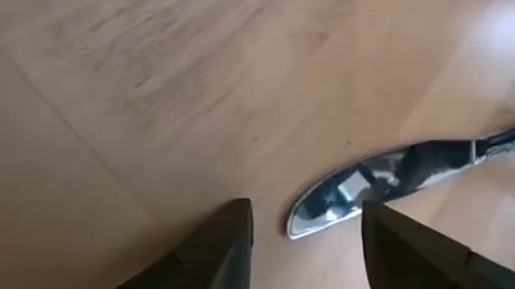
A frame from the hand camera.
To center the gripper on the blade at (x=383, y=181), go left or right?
right
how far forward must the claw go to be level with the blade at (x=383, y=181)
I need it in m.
0.032
